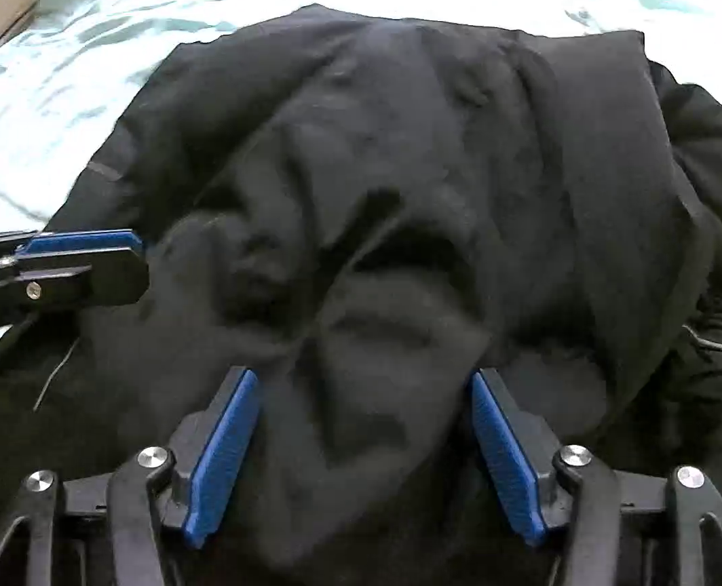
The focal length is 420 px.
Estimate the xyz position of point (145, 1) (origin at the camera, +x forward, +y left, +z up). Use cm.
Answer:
(43.1, 31.4, 41.5)

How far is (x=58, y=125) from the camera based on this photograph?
13.95 inches

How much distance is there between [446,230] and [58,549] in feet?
0.453

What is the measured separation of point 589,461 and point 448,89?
0.140 m

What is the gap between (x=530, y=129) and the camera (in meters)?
0.139

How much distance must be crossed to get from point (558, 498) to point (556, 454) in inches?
0.42

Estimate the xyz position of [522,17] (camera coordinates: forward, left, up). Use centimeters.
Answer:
(24.9, -12.4, 20.7)

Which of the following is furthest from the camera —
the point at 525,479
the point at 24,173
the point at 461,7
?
the point at 24,173

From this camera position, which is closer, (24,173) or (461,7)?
(461,7)

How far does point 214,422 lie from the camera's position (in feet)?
0.297

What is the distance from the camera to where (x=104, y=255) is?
4.90 inches

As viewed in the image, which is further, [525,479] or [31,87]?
[31,87]

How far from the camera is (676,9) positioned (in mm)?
204

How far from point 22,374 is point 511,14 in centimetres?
45.7

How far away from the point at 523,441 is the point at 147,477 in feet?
0.255

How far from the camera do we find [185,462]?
75 mm

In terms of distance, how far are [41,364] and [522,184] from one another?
305mm

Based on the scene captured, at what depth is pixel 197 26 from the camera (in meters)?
0.349

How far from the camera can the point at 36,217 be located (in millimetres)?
292

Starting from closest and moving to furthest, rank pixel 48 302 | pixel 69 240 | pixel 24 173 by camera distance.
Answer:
pixel 48 302 < pixel 69 240 < pixel 24 173

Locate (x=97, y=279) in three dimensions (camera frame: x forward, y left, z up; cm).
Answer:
(12.5, 9.2, 0.4)

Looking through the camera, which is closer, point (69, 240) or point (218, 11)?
point (69, 240)

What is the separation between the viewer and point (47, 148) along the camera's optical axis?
1.109ft
